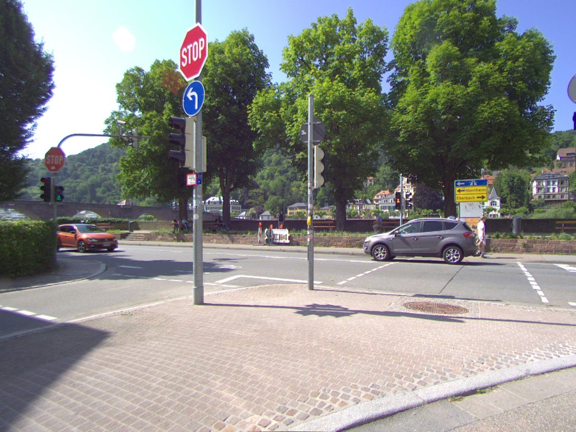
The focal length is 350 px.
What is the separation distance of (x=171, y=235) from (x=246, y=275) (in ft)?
66.7

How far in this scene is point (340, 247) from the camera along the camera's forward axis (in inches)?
764

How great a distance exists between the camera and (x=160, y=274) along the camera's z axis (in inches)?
406

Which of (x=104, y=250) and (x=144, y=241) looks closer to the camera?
(x=104, y=250)

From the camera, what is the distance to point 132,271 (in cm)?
1114

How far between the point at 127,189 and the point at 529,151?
32658 mm

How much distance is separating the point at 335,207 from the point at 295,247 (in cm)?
928

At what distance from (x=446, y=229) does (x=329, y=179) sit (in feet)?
53.1

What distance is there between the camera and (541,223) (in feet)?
79.5

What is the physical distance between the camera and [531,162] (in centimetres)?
1908

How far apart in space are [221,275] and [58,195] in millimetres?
7170

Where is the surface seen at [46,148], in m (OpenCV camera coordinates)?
(-8.63, -2.34, 12.82)

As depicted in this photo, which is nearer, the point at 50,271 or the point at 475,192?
the point at 50,271

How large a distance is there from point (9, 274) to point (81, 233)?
897 centimetres

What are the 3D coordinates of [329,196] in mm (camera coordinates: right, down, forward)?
(3151, -1467, 27070)

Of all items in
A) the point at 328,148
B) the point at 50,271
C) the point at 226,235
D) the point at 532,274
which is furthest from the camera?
the point at 226,235

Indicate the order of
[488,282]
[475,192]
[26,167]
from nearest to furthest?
1. [488,282]
2. [26,167]
3. [475,192]

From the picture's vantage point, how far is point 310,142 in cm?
781

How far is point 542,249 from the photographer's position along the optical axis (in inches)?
650

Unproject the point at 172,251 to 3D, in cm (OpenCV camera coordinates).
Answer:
(-556, 166, 1717)

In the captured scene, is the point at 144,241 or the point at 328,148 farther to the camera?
the point at 144,241

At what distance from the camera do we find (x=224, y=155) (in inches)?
1215

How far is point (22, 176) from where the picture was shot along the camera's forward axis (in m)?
14.0
